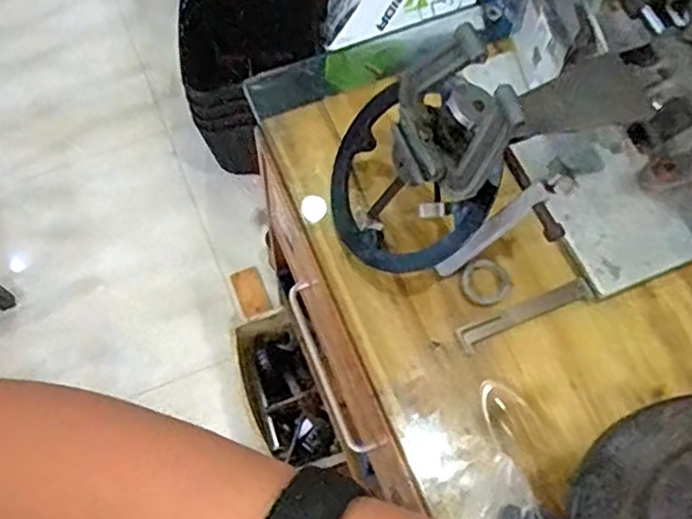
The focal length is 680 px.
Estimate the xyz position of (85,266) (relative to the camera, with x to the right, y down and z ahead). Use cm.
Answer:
(-60.8, 1.6, 154.0)

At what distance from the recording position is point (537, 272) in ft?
2.184

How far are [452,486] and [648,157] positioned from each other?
39.1 centimetres

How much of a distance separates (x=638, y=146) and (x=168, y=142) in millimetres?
1211

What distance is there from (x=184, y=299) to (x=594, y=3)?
1078mm

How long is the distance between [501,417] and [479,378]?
39 mm

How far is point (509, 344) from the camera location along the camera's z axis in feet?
2.103

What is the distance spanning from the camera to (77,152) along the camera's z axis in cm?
160.4

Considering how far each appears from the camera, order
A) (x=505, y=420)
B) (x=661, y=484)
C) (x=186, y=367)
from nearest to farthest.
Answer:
(x=661, y=484), (x=505, y=420), (x=186, y=367)

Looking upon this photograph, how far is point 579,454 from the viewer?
24.05 inches

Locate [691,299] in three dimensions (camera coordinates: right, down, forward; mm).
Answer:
(328, 39, 672)

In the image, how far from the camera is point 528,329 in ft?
2.124

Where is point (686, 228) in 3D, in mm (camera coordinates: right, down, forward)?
(323, -28, 674)

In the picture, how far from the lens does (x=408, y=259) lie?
0.665 meters

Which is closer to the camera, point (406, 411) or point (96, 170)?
point (406, 411)

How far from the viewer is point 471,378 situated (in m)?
0.627

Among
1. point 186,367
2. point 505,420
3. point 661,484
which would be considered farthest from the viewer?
point 186,367

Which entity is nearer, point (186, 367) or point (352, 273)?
point (352, 273)

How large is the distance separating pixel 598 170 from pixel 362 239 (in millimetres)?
254

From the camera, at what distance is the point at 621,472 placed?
56.5cm

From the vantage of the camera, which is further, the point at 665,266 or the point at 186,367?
the point at 186,367

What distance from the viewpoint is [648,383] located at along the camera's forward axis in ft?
2.073

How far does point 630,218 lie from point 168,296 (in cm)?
107.2
